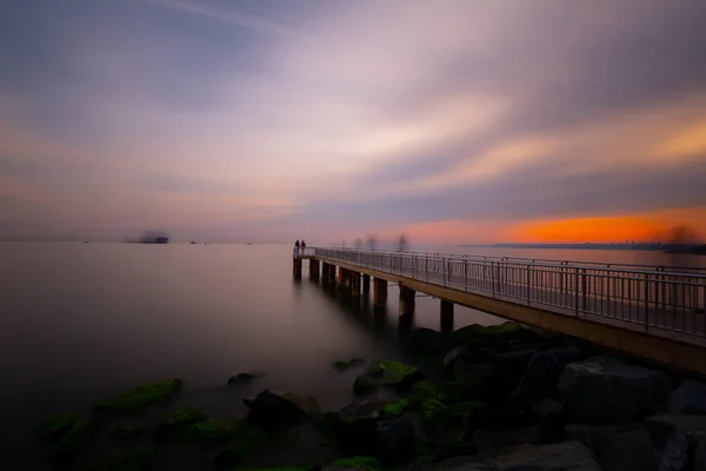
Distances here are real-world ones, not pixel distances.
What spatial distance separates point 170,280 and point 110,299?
15338 mm

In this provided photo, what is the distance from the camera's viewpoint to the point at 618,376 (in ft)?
22.9

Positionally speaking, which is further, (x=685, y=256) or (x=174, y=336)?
(x=685, y=256)

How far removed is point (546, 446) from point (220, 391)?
9641 millimetres

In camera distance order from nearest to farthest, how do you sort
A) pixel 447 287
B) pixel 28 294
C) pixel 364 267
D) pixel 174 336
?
pixel 447 287 < pixel 174 336 < pixel 364 267 < pixel 28 294

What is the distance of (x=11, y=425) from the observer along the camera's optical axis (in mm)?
9883

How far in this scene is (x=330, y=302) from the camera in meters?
31.5

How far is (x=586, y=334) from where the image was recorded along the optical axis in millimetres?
8297

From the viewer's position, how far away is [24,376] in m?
13.9

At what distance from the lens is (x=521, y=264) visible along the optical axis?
11320 millimetres

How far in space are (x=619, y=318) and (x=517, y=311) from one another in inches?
103

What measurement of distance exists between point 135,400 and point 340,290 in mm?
26953

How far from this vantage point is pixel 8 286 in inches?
1607

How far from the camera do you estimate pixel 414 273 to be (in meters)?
19.0

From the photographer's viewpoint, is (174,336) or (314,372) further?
(174,336)

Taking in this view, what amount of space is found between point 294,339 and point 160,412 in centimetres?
959

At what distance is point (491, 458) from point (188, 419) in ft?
23.3

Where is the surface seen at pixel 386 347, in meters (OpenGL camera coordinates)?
(1.48, -4.96, -17.27)

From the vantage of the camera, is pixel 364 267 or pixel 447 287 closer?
pixel 447 287

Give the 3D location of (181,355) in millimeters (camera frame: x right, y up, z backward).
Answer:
(-7228, -5042, -16516)

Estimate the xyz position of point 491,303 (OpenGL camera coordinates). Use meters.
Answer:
(4.10, -2.01, -11.59)

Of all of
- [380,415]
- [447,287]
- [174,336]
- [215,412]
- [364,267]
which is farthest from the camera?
[364,267]

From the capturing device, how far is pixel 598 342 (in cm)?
798
